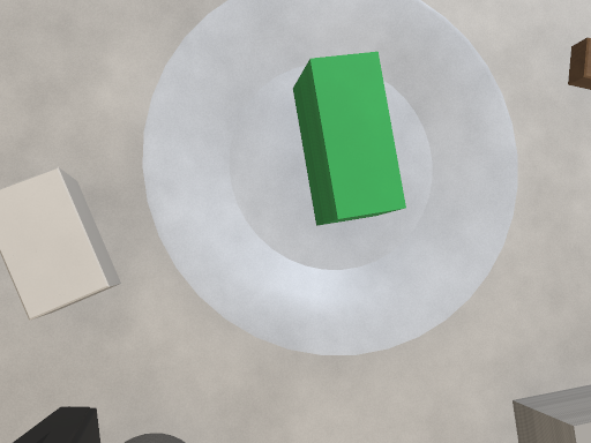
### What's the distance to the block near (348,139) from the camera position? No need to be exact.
27 cm.

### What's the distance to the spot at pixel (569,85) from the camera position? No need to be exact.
36 cm.

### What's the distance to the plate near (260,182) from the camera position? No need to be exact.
31 cm.

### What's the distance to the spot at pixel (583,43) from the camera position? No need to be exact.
35 cm.

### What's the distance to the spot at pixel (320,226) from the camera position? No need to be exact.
31 cm.

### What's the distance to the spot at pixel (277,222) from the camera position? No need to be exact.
31 cm.

